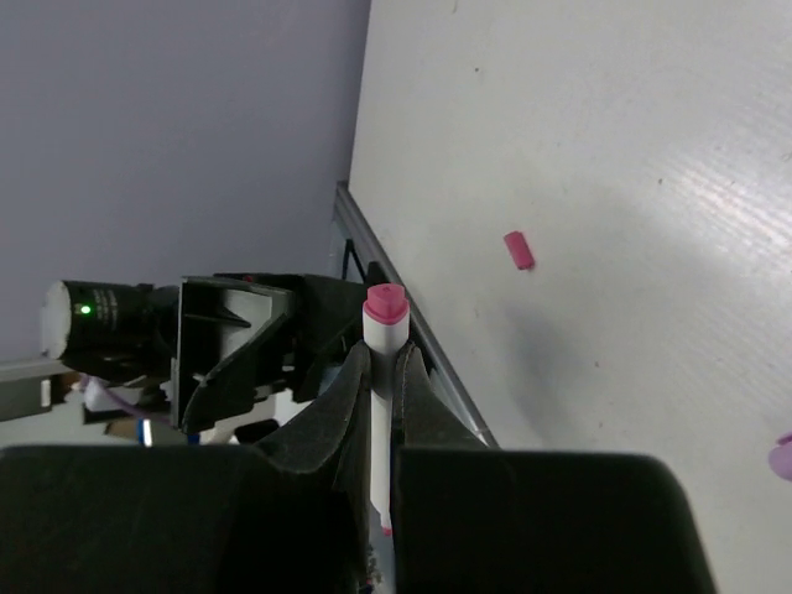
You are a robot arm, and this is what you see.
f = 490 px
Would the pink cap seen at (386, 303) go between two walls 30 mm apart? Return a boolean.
true

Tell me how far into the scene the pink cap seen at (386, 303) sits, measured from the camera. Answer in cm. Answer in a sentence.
The pink cap seen at (386, 303) lies at roughly 13.6 cm from the camera.

